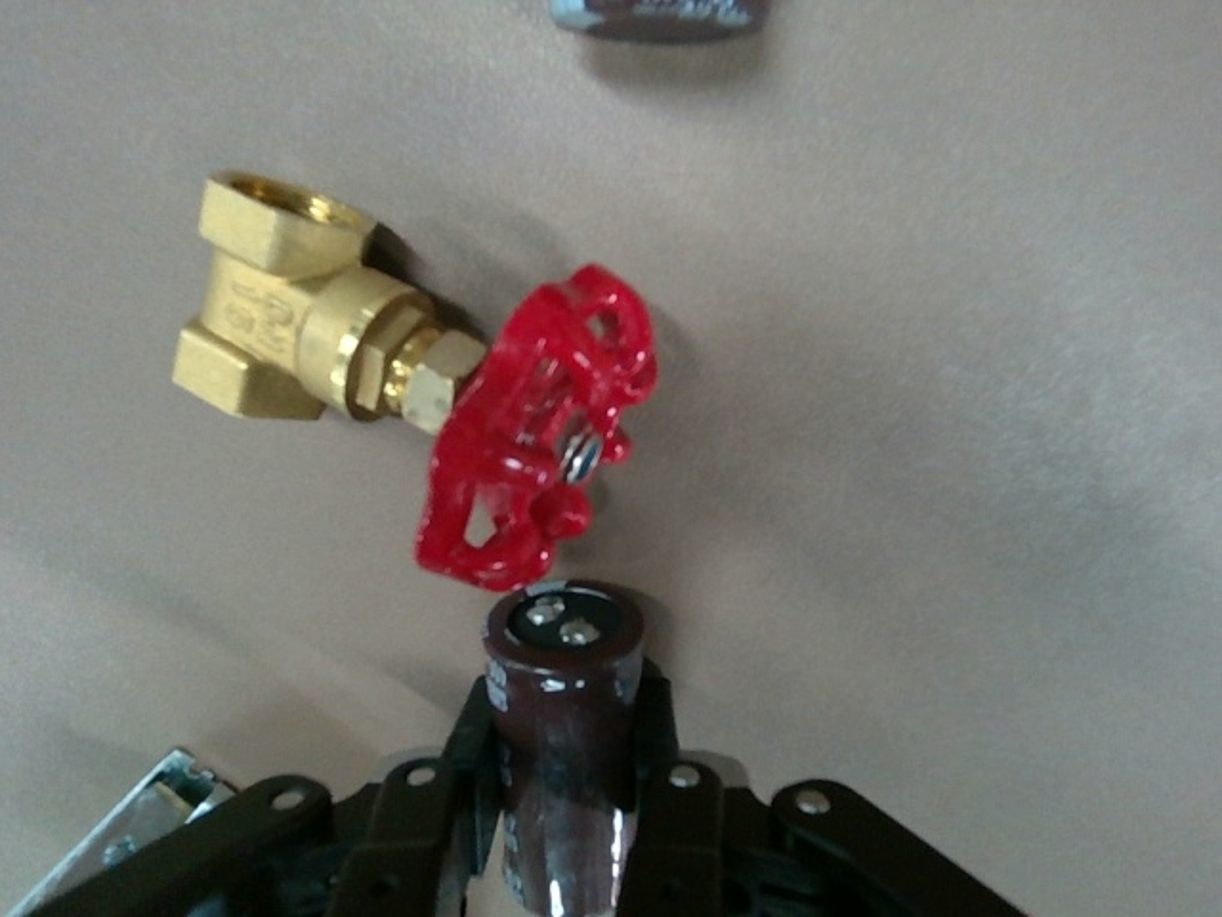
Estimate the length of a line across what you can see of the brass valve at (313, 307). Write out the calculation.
Physical span ≈ 4.2 cm
Edges: (207, 289), (472, 334)
Span in pixels = √((472 - 207)² + (334 - 289)²) = 269 px
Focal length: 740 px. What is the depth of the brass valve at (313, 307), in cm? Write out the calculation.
Distance from the camera = focal length · physical span / span in pixels = 740 · 4.2 / 269 = 11.6 cm
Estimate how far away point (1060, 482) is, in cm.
13.5
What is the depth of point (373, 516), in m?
0.149
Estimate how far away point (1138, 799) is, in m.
0.158
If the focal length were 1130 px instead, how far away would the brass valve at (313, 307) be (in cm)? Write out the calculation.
Distance from the camera = focal length · physical span / span in pixels = 1130 · 4.2 / 269 = 17.6 cm
